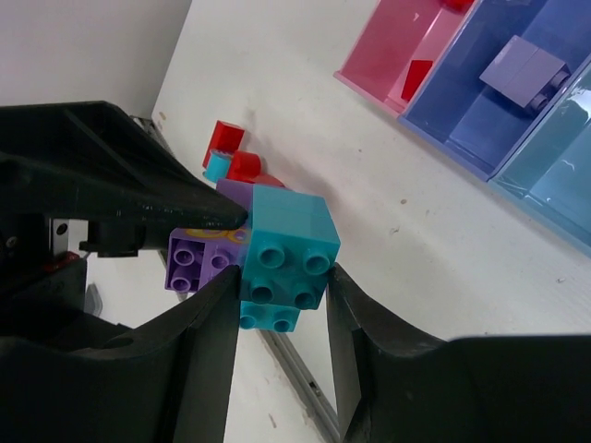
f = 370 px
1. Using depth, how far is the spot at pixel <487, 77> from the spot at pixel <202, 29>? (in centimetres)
48.4
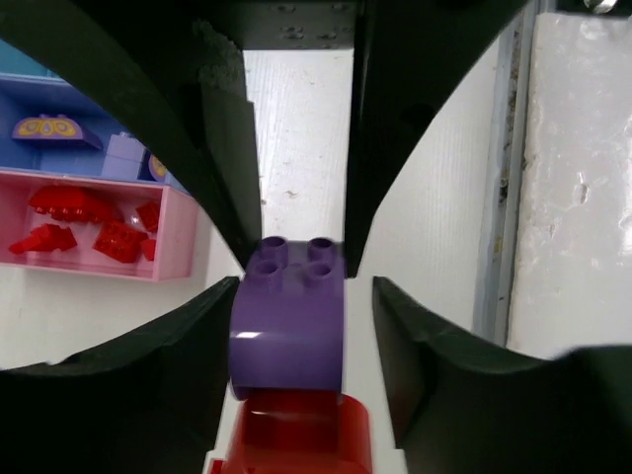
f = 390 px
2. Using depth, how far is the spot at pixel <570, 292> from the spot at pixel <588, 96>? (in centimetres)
18.7
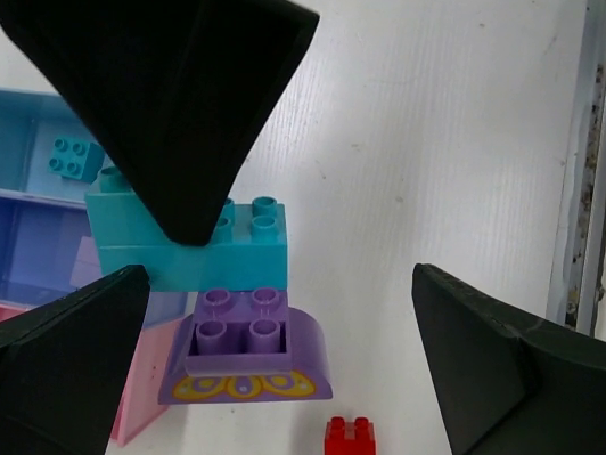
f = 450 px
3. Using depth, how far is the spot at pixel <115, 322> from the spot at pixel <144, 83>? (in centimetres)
6.6
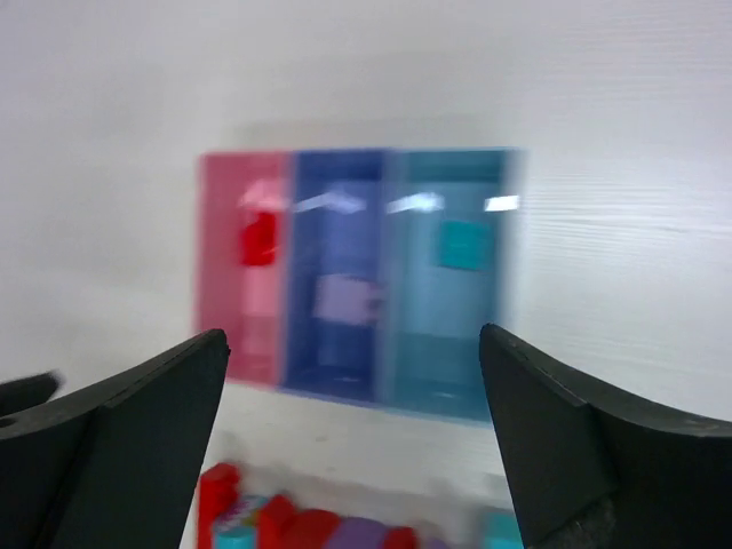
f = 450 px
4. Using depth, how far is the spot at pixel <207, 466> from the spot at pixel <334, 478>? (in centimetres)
12.6
